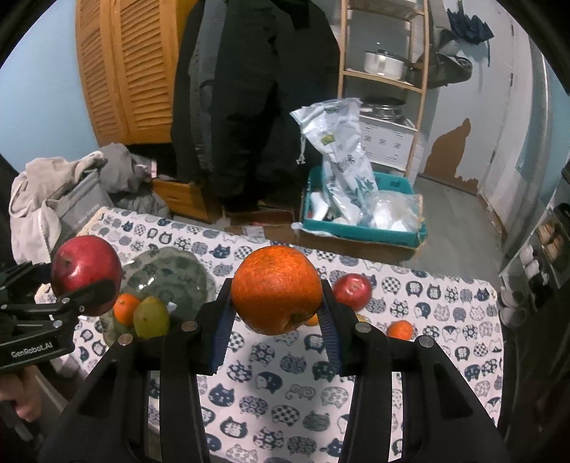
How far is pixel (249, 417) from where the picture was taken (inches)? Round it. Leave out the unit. 9
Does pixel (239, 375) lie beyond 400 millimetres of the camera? no
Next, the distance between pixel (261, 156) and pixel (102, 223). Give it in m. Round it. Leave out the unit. 0.55
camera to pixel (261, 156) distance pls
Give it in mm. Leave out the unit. 676
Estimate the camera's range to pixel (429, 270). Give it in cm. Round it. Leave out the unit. 84
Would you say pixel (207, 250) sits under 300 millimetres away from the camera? no
